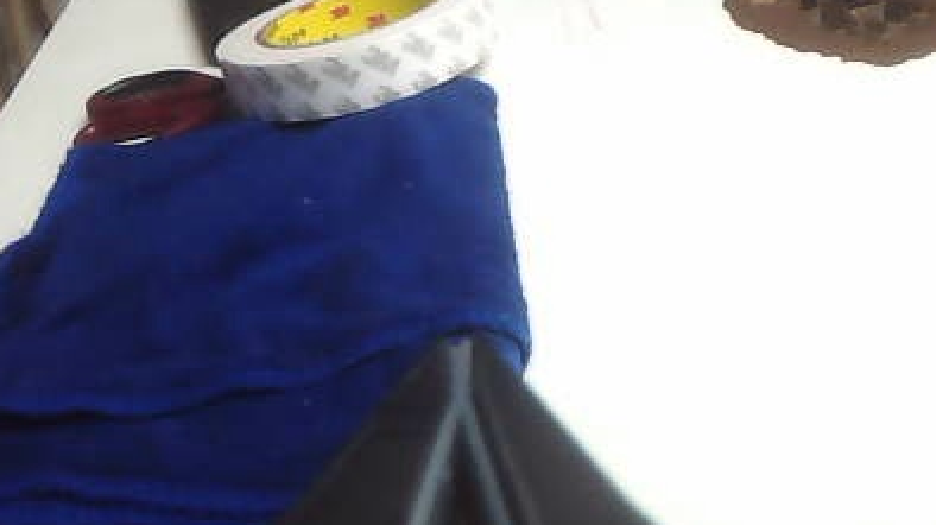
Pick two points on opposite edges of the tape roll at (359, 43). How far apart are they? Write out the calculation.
Actual size ≈ 10.8 cm
Edges: (226, 84), (489, 7)
Size in pixels = √((489 - 226)² + (84 - 7)²) = 274 px
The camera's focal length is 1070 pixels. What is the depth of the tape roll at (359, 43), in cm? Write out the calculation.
Depth = focal length × actual size / size in pixels = 1070 × 10.8 / 274 = 42.2 cm
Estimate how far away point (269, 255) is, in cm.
33.8
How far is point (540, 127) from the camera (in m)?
0.39
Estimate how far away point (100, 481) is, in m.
0.28
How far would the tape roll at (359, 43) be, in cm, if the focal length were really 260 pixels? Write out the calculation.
Depth = focal length × actual size / size in pixels = 260 × 10.8 / 274 = 10.2 cm
